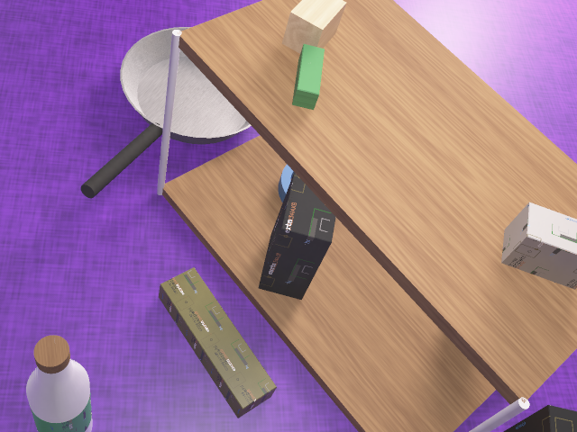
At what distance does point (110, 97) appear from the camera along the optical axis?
106.9 cm

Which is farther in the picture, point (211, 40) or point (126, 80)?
point (126, 80)

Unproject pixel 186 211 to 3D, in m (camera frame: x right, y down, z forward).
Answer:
(-0.146, -0.006, 0.962)

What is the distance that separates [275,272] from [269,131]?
0.798 ft

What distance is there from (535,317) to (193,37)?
459 millimetres

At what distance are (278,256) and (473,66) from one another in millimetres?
686

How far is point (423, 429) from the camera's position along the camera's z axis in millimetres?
859

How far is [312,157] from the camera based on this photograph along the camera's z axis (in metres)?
0.69

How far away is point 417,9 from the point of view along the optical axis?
136.9 cm

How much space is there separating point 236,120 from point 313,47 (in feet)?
1.23

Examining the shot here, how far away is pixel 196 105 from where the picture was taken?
109.4cm

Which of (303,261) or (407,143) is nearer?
(407,143)

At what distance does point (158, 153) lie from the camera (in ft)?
3.38

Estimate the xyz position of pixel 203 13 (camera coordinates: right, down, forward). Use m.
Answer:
(-0.155, -0.367, 1.223)

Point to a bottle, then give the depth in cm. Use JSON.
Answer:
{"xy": [59, 389], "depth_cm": 63.5}

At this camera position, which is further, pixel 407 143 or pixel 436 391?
pixel 436 391

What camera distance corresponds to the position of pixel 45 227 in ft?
3.02

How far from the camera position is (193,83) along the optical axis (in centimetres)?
111.9
